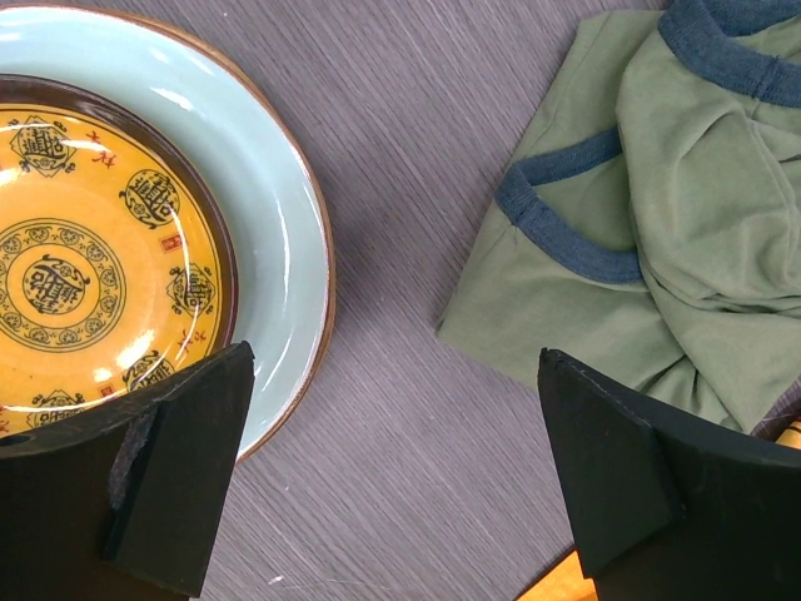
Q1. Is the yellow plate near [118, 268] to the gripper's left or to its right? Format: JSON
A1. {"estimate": "left"}

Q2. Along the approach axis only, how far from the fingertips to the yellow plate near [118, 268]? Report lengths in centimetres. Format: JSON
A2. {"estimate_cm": 5.5}

